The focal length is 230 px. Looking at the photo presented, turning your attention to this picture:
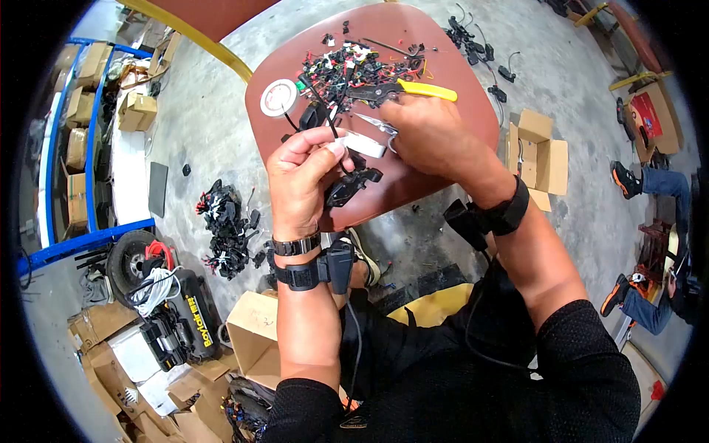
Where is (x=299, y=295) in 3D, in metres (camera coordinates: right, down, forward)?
(-0.077, 0.090, 0.272)

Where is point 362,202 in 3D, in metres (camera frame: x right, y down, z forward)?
(0.004, -0.034, 0.332)

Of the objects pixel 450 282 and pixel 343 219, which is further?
pixel 450 282

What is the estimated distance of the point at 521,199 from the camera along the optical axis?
19.6cm

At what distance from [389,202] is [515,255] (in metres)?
0.19

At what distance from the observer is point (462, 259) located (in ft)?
2.51

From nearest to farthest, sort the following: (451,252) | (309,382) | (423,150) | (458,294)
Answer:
(423,150), (309,382), (458,294), (451,252)

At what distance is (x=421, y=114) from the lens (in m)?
0.21

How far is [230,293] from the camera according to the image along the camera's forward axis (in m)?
1.01

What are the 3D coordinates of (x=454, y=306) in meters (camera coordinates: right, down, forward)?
(0.234, 0.201, 0.504)

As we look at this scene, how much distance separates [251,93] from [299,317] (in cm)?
40.9

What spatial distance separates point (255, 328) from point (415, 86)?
77.8cm

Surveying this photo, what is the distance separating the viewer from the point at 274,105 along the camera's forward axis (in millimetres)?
322

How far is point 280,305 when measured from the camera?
0.28 metres

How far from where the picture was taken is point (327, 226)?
0.36 metres

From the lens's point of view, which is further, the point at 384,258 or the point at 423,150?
the point at 384,258

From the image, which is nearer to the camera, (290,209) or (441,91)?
(290,209)

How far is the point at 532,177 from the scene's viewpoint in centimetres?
65.1

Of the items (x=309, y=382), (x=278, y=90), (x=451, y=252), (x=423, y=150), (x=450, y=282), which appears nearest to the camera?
(x=423, y=150)

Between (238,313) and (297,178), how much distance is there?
0.70 m

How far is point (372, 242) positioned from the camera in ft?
2.67

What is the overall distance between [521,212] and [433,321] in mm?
401

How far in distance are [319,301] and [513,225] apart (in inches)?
9.82
